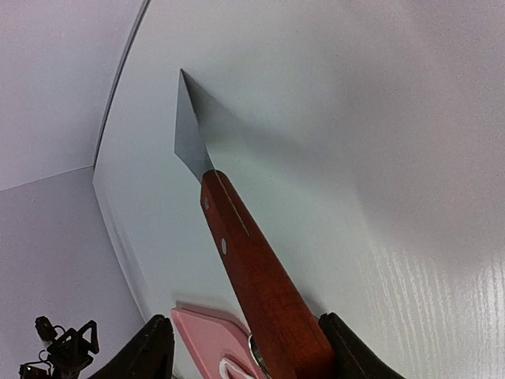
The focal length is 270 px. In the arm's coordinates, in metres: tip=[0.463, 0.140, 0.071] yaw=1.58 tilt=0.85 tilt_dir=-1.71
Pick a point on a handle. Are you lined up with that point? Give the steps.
Handle: at (252, 268)
Spot straight below the gripper: (254, 325)
Offset right in the image ≈ -0.006 m
Offset up in the image ≈ 0.022 m
Image right, in the arm's axes = (cos(yaw), sin(yaw)) = (cos(1.58), sin(1.58)) = (-0.009, 1.000)
Image up, in the arm's axes = (-sin(yaw), cos(yaw)) = (-1.000, -0.009)
Move = offset right × image right + offset up × image up = -0.006 × (-0.009, 1.000) + 0.022 × (-1.000, -0.009) = (-0.022, -0.006) m
New position = tip + move = (0.463, 0.140) + (-0.022, -0.006) = (0.441, 0.134) m
Length of the move = √((-0.022)² + (-0.006)²) = 0.023 m
Lined up (within 0.02 m)? 0.023 ≥ 0.02, so no
